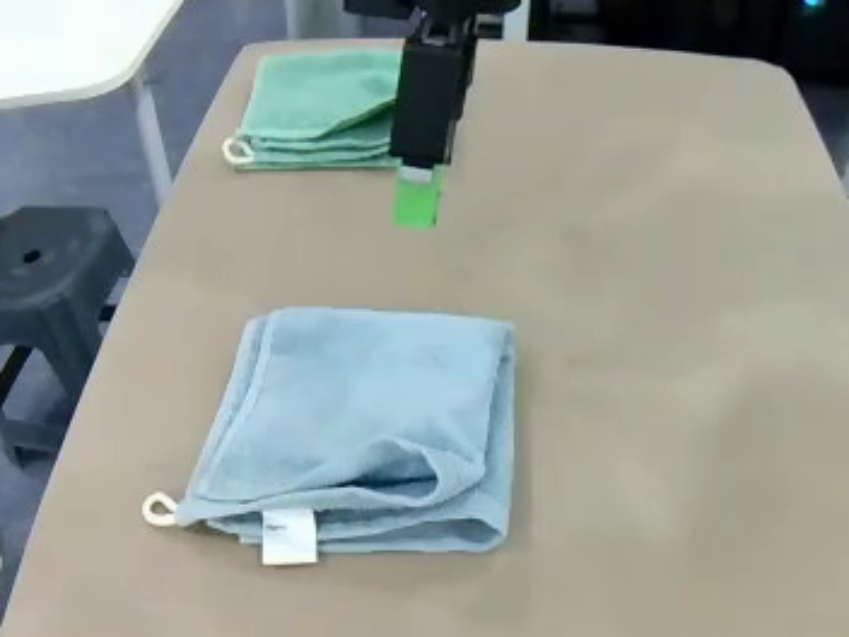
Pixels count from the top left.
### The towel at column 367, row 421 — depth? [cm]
55.0

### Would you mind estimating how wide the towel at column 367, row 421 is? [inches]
7.5

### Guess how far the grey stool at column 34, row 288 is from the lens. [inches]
50.6

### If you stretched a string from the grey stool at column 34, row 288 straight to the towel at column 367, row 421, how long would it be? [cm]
101.2

